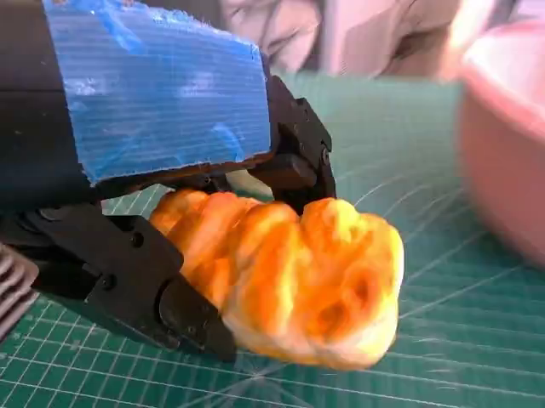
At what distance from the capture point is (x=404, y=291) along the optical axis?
0.19 metres

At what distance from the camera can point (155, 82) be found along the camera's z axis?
0.201ft

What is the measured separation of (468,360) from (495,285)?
0.06 m

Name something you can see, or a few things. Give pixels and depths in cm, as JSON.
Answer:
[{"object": "bread", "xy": [298, 281], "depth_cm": 10.6}]

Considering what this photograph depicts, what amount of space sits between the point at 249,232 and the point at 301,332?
36 millimetres

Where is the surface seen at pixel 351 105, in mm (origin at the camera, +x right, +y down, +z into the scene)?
(84, -106, 351)

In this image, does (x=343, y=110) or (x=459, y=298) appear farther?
(x=343, y=110)

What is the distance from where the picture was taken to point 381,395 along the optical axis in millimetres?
148

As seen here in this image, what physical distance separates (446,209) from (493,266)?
51mm

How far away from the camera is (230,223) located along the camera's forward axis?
117mm

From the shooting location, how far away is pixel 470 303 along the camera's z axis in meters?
0.18

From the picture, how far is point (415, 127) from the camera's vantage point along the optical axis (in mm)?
320

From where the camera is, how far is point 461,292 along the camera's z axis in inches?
7.37

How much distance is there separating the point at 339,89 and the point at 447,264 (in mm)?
245

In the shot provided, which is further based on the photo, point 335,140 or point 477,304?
point 335,140

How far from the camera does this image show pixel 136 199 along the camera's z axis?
23.7 centimetres

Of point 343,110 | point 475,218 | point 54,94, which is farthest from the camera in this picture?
point 343,110

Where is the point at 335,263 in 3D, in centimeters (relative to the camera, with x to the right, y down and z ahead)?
(2.0, 1.9, 10.7)
